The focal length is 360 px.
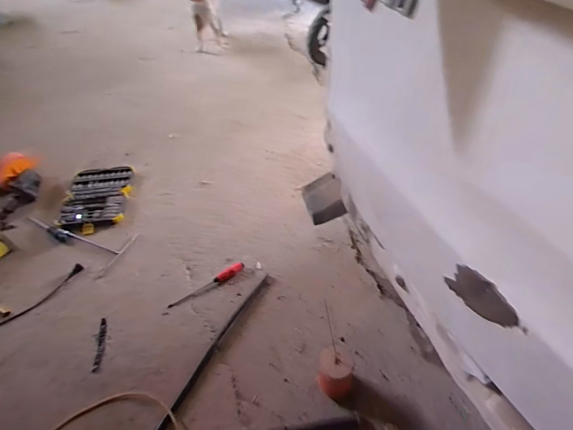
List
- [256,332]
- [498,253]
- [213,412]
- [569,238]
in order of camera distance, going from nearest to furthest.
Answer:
[569,238] → [498,253] → [213,412] → [256,332]

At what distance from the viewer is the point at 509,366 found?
15.36 inches

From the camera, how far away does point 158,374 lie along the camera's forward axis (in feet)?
3.187

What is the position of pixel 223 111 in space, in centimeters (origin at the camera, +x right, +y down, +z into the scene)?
(-34.8, -57.5, 197.5)

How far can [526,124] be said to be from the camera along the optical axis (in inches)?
11.63

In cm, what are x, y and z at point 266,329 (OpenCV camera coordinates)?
(-5.8, 33.8, 105.2)

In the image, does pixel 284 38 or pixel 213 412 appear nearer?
pixel 213 412

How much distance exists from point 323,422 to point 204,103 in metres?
1.690

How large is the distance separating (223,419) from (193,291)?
38.6 cm

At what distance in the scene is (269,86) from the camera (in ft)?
7.093

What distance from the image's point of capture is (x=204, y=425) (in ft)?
2.919

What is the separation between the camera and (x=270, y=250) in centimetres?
124.4

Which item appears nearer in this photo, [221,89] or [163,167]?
[163,167]

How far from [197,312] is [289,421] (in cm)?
40.6

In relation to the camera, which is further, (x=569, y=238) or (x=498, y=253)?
(x=498, y=253)

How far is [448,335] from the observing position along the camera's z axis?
1.533 ft

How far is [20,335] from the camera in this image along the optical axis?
1.073 m

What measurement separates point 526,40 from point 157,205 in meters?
1.304

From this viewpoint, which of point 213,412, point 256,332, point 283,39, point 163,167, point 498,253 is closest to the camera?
point 498,253

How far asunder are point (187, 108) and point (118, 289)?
3.620ft

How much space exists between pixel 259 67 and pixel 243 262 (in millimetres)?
1550

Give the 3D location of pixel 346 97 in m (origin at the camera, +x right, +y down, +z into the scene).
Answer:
(0.088, -0.172, 0.518)

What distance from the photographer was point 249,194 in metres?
1.415
